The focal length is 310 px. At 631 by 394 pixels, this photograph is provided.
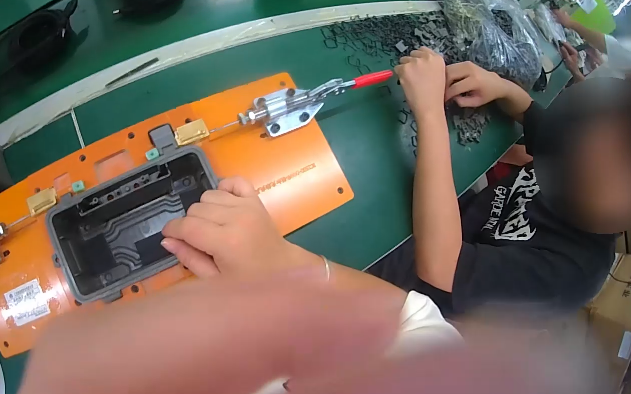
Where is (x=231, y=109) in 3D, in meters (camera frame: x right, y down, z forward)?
(-0.090, -0.098, 0.324)

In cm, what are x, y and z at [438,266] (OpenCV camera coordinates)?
(20.1, 10.7, 45.8)

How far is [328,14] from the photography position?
522 millimetres

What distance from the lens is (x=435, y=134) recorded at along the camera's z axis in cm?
45.4

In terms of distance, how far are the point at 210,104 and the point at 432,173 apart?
1.115 ft

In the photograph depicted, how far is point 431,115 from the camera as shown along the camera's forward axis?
0.451m

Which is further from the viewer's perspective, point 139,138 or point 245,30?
point 245,30

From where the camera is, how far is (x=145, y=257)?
295 mm

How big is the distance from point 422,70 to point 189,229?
0.411 metres

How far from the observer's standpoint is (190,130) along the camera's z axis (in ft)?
0.911

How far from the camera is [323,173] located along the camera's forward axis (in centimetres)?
36.1

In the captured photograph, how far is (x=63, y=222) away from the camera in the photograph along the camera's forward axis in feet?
0.776

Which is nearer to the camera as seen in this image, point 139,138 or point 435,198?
point 139,138

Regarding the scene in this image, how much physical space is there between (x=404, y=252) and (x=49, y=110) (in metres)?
0.768

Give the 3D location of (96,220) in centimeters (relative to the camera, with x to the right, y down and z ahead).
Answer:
(-24.7, 2.8, 28.7)

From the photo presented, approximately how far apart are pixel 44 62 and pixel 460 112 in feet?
2.603

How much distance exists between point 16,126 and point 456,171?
0.782 m

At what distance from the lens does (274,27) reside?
47.5 centimetres

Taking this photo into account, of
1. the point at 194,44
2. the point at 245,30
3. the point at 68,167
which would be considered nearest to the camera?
the point at 68,167

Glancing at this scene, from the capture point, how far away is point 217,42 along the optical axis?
42.7 centimetres

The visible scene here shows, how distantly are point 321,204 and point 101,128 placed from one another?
0.318 meters

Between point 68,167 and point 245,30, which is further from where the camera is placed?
point 245,30

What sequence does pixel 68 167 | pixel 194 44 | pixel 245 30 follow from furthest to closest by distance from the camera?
pixel 245 30 → pixel 194 44 → pixel 68 167
